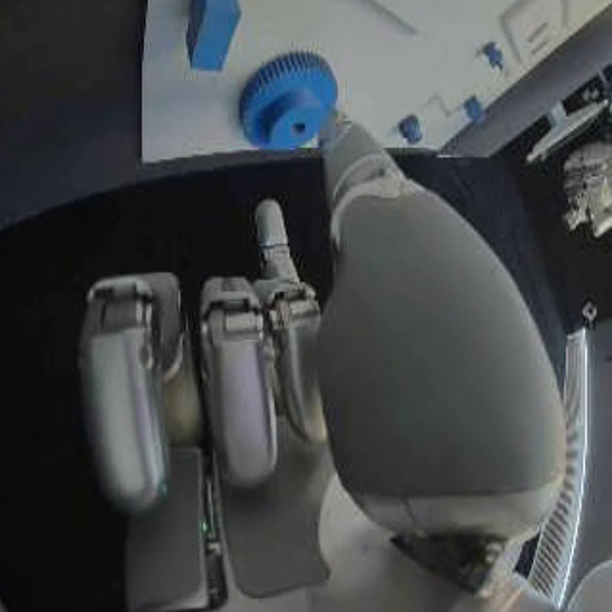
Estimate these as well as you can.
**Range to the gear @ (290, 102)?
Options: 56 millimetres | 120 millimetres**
120 millimetres

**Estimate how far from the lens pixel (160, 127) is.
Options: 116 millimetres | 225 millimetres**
116 millimetres

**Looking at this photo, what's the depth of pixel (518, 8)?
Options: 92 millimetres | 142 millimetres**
92 millimetres

